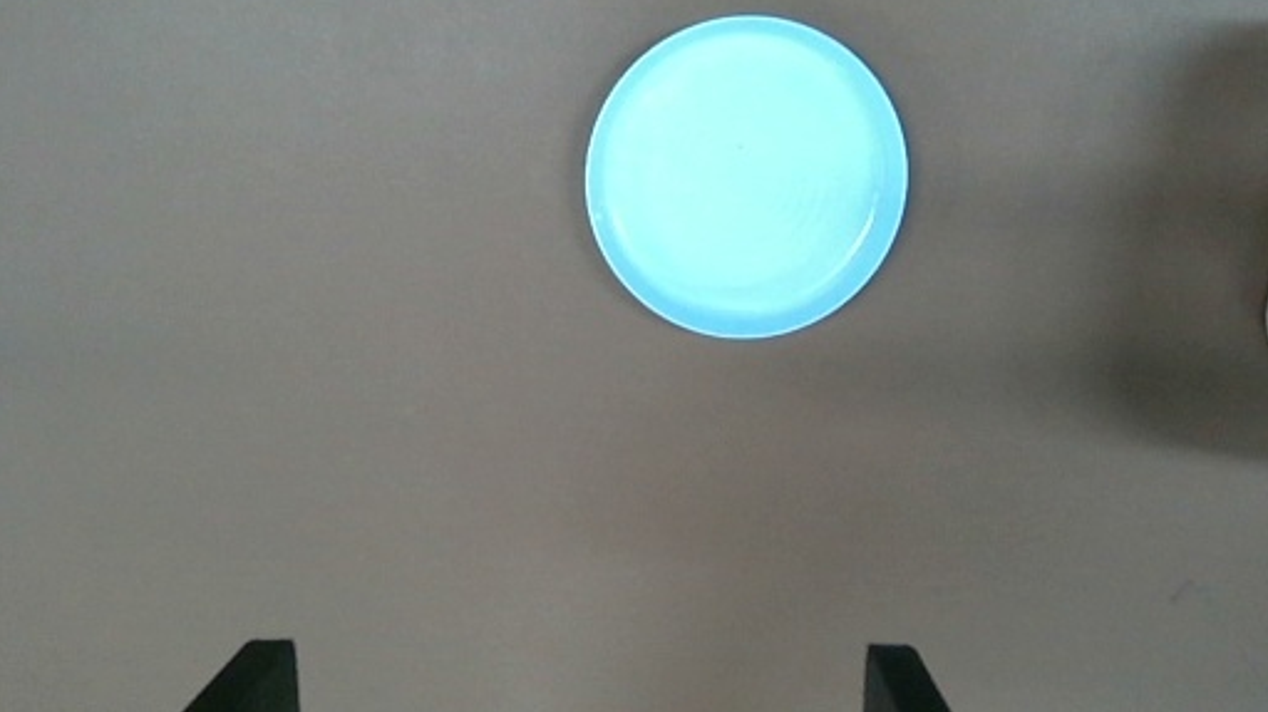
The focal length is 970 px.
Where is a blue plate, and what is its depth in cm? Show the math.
Pixel: (745, 177)
Edge pixels: (632, 292), (861, 62)
Apparent span = sqrt((861 - 632)**2 + (292 - 62)**2) = 325 px
Physical span ~ 18.6 cm
Distance from the camera = focal length * physical span / apparent span = 970 * 18.6 / 325 = 55.5 cm
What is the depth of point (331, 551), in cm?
64.6
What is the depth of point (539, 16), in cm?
55.7
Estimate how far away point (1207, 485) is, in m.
0.603
